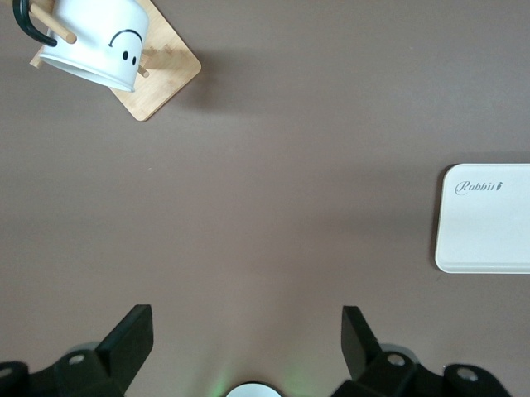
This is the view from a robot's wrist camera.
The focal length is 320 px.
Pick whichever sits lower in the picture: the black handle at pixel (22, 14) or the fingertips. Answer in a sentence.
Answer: The fingertips are lower in the picture.
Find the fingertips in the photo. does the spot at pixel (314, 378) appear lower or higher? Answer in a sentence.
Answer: The spot at pixel (314, 378) is lower in the photo.
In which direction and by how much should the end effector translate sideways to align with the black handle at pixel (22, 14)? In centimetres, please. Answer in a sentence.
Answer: In the left-right direction, the black handle at pixel (22, 14) is displaced from the claw by 21.2 cm to the left.
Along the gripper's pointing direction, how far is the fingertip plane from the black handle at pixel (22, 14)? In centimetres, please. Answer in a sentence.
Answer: Along where the gripper points, the separation between its tips and the black handle at pixel (22, 14) is 14.5 cm.
